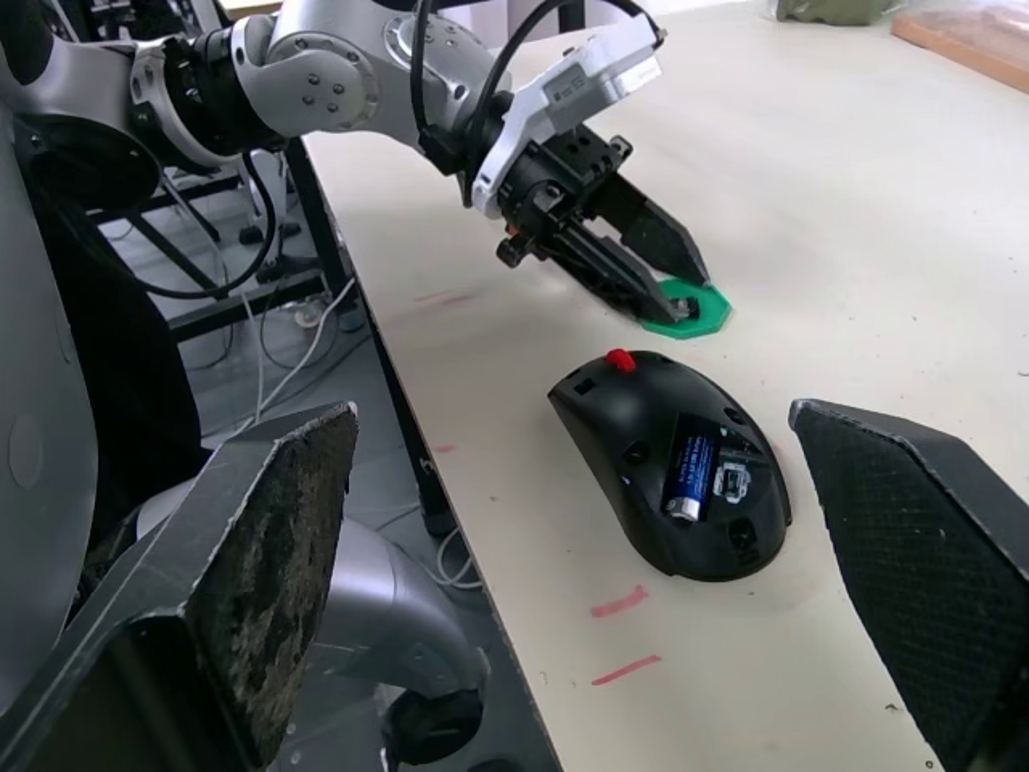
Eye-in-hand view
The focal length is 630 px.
Operator: Length of the computer mouse (inches)?
Robot: 3.8 in.
Operator: Camera distance of the computer mouse (inches)?
Robot: 8.4 in.
Operator: the computer mouse, width
(Unit: inches)
Robot: 2.3 in.
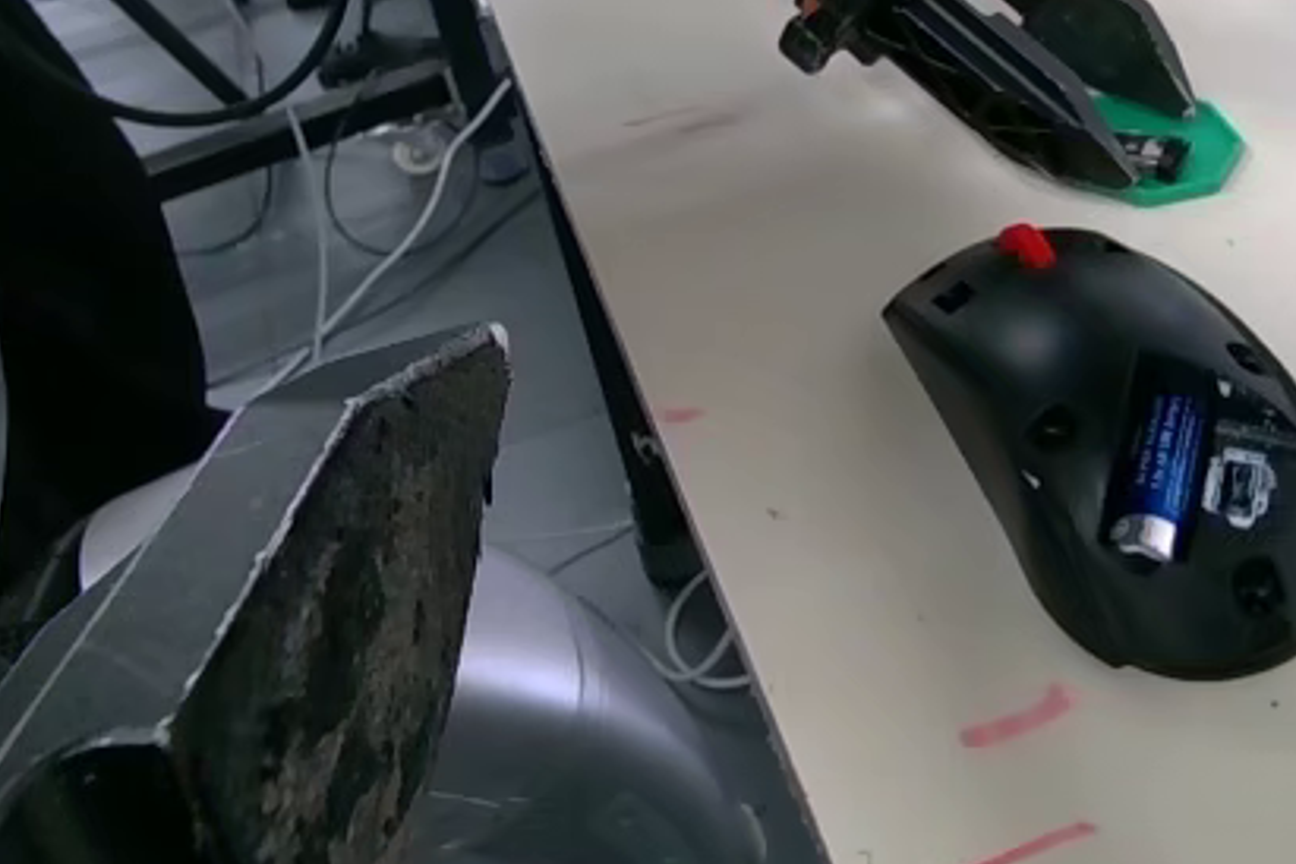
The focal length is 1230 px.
Operator: Camera distance of the computer mouse (inches)?
Robot: 8.4 in.
